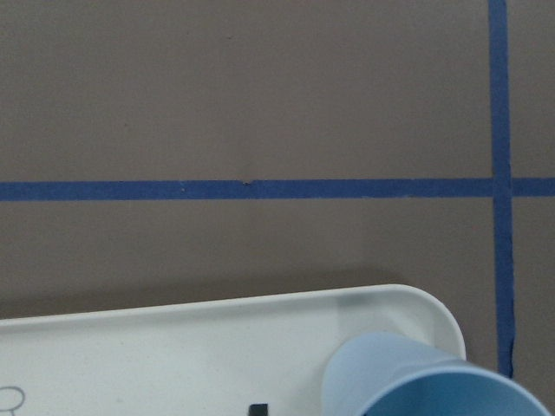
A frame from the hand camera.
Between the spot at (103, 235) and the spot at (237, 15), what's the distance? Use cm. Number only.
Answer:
13.3
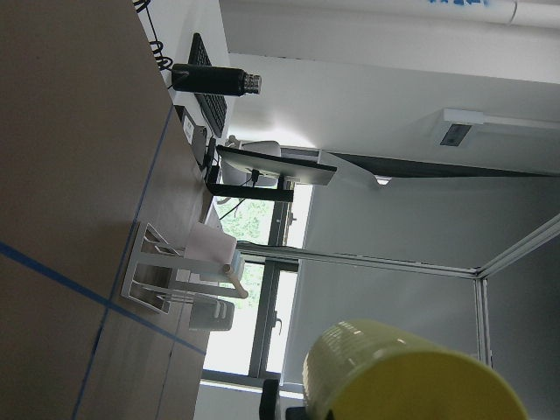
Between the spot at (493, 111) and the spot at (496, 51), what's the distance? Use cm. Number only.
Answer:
36.5
